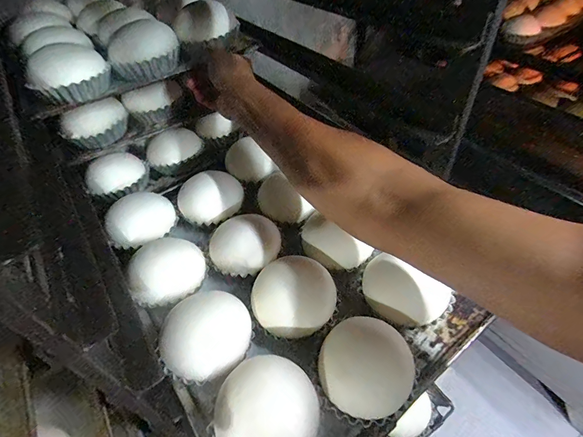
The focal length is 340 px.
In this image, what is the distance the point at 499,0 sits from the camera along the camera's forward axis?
247 mm

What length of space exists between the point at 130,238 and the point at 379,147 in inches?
13.00

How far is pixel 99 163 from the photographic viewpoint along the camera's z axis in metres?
0.517

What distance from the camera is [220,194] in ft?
1.558

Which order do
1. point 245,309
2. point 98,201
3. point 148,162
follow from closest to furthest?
1. point 245,309
2. point 98,201
3. point 148,162

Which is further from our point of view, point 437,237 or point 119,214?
point 119,214

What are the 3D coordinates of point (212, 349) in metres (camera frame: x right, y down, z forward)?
(-0.081, 0.133, 0.348)

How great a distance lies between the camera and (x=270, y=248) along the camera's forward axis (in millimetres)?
424

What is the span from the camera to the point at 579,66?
79.0 centimetres

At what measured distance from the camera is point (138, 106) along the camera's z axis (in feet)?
1.722

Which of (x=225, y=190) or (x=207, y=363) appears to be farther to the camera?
(x=225, y=190)

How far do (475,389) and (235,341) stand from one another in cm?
118.4

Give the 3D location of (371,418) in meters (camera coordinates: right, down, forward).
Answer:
(0.070, 0.176, 0.301)

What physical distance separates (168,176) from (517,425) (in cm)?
131.1

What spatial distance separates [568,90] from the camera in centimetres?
91.2

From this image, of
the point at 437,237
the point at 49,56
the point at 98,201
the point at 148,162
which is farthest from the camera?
the point at 148,162

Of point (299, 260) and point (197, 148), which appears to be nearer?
point (299, 260)

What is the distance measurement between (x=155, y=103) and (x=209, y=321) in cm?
34.8

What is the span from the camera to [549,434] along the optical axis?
1.064 metres

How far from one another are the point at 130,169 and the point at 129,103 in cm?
9.9

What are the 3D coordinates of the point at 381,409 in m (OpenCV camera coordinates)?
(0.080, 0.170, 0.303)

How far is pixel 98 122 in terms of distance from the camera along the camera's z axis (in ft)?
1.597

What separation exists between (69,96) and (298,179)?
0.305 meters
